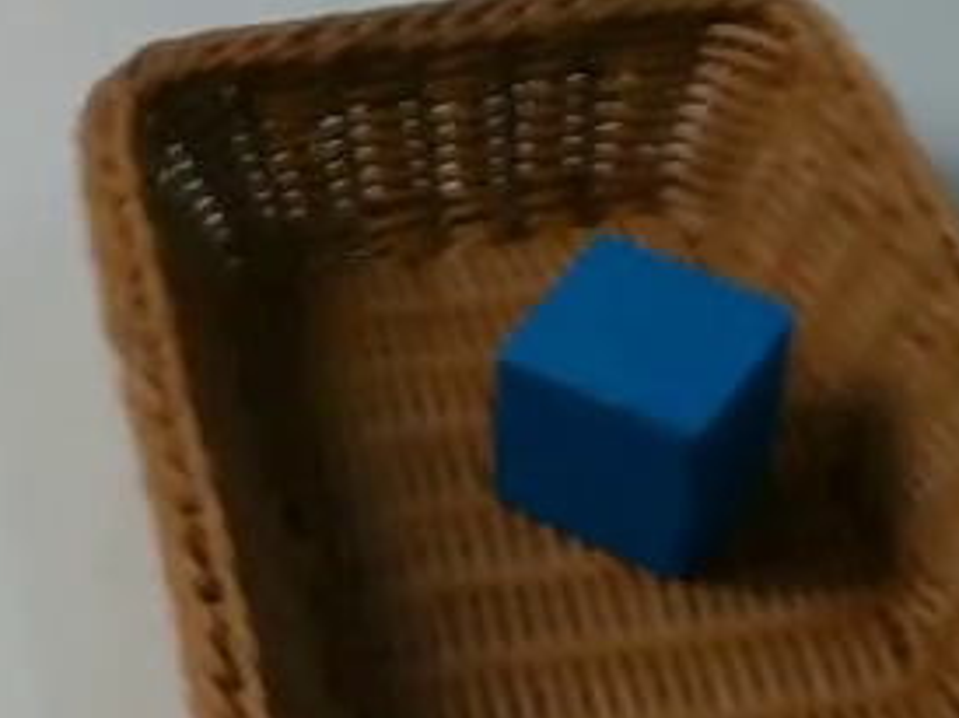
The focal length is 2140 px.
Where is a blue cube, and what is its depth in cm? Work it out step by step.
Position in the image: (645, 376)
Edges: (577, 539), (693, 268)
Apparent size = sqrt((693 - 577)**2 + (539 - 268)**2) = 295 px
Actual size ~ 6.8 cm
Depth = focal length * actual size / apparent size = 2140 * 6.8 / 295 = 49.3 cm
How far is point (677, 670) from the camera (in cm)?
49.4
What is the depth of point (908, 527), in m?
0.504
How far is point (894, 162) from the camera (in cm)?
51.5
